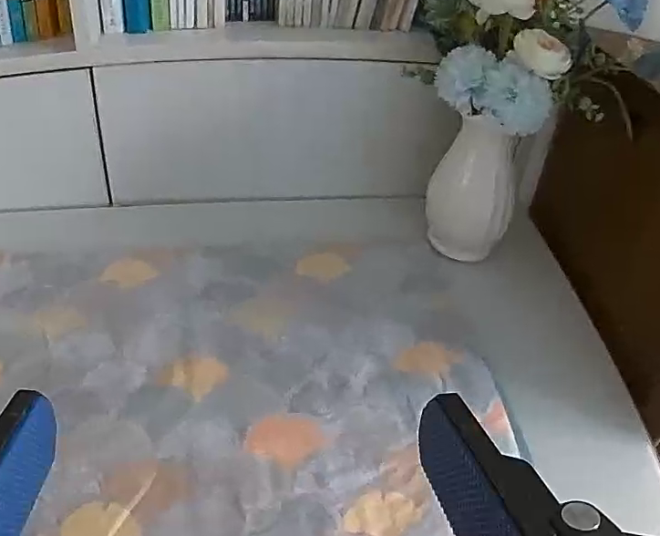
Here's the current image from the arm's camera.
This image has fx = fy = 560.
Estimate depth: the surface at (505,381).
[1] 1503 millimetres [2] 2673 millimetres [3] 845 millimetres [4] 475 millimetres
[4] 475 millimetres
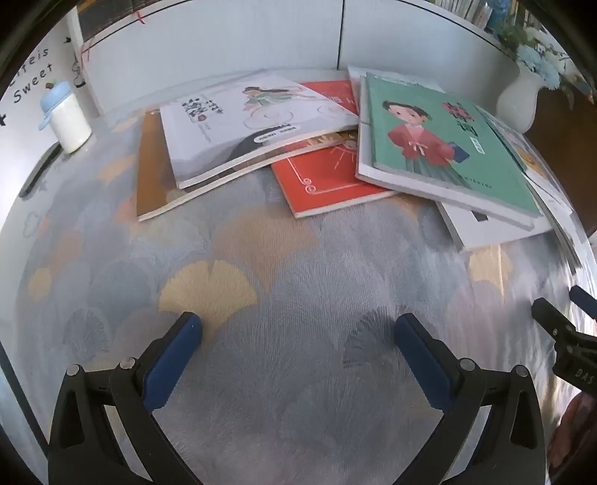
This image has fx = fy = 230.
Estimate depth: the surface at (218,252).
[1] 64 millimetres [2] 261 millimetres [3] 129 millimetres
[3] 129 millimetres
